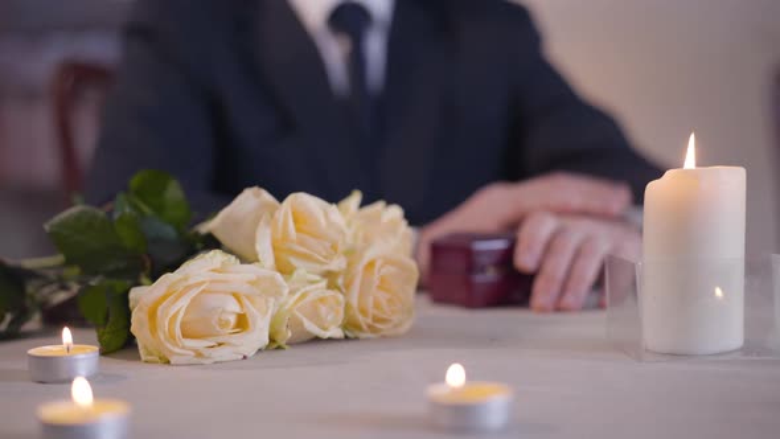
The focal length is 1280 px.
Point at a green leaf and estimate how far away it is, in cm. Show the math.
Pixel: (94, 242)
Endpoints: (50, 220), (140, 270)
Size in the image = √((140 - 50)² + (270 - 220)²) = 103 px
Actual size ≈ 6.1 cm
Distance = focal length · actual size / size in the image = 1280 · 6.1 / 103 = 75.8 cm
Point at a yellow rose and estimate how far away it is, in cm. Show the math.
Pixel: (206, 311)
Endpoints: (131, 331), (287, 288)
Size in the image = √((287 - 131)² + (331 - 288)²) = 162 px
Actual size ≈ 8.4 cm
Distance = focal length · actual size / size in the image = 1280 · 8.4 / 162 = 66.4 cm
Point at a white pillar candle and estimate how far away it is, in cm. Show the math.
Pixel: (693, 261)
Endpoints: (690, 353), (693, 136)
Size in the image = √((693 - 690)² + (353 - 136)²) = 217 px
Actual size ≈ 11.3 cm
Distance = focal length · actual size / size in the image = 1280 · 11.3 / 217 = 66.7 cm
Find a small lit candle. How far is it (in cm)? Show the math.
Pixel: (469, 403)
Endpoints: (429, 396), (510, 410)
Size in the image = √((510 - 429)² + (410 - 396)²) = 82 px
Actual size ≈ 3.5 cm
Distance = focal length · actual size / size in the image = 1280 · 3.5 / 82 = 54.6 cm
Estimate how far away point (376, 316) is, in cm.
75.4
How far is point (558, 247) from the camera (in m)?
0.900
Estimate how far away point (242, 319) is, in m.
0.680
